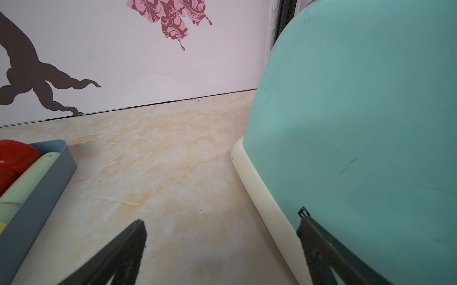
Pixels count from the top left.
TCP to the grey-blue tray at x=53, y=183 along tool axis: 4 inches
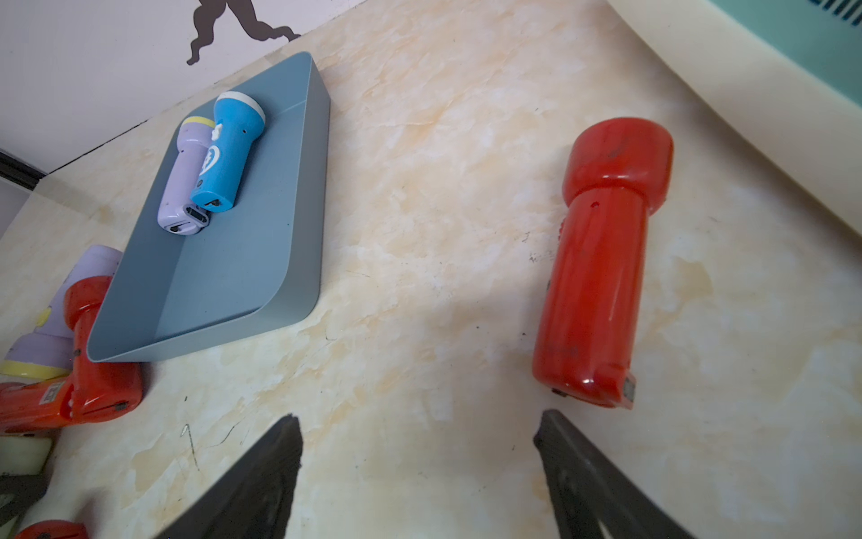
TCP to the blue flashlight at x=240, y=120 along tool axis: 11 inches
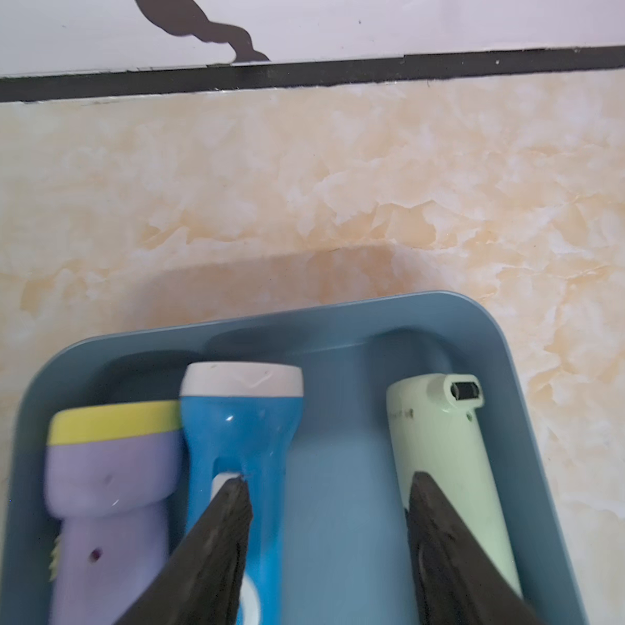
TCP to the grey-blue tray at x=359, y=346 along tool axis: 3 inches
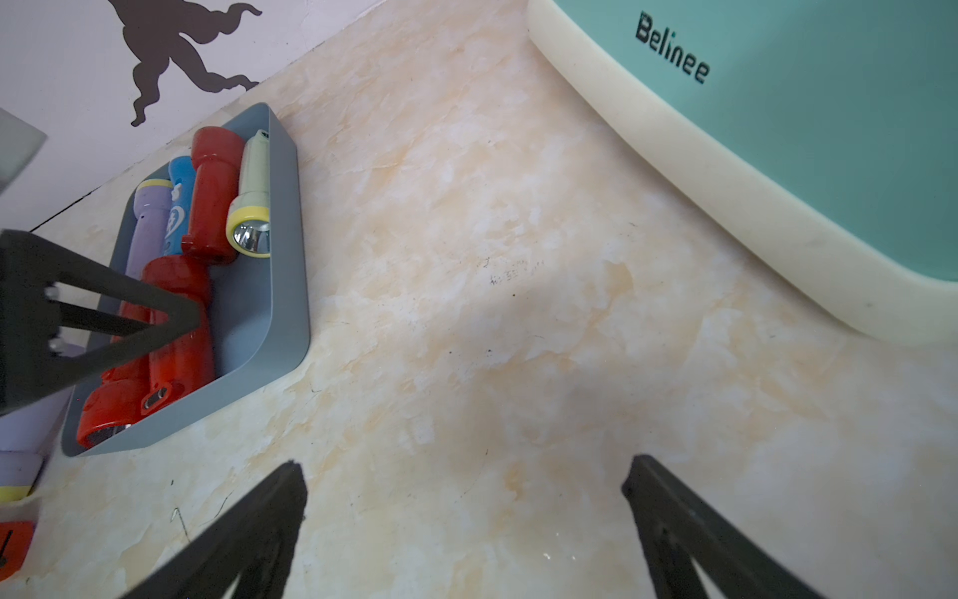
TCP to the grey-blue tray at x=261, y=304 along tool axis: 7 inches
